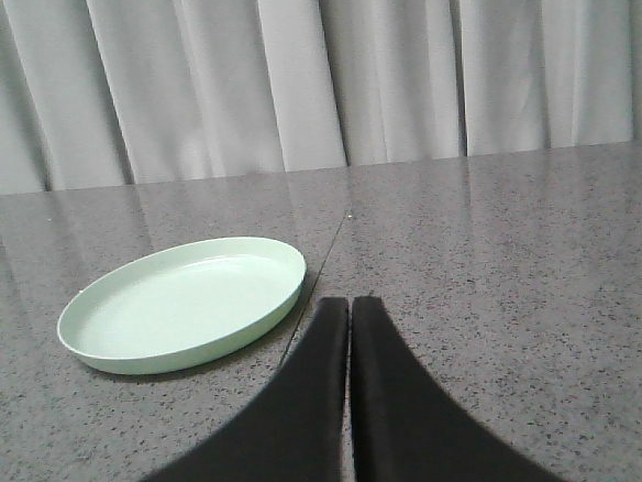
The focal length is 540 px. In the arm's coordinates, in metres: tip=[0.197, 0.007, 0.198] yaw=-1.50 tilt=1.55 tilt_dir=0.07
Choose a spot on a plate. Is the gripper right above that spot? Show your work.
Plate: pixel (184, 304)
Going straight down, the gripper lands at: (351, 334)
Error right in the image ≈ -0.151 m
Error up in the image ≈ 0.276 m
Image right, in the arm's axes = (cos(yaw), sin(yaw)) = (cos(-1.50), sin(-1.50)) = (0.071, -0.997)
Image up, in the arm's axes = (-sin(yaw), cos(yaw)) = (0.997, 0.071)
Move = error right · image right + error up · image up = -0.151 · (0.071, -0.997) + 0.276 · (0.997, 0.071) = (0.264, 0.170) m
New position = tip + move = (0.197, 0.007) + (0.264, 0.170) = (0.461, 0.177) m
Distance to move = √(0.264² + 0.170²) = 0.314 m
Lined up (within 0.02 m)? 0.314 ≥ 0.02, so no
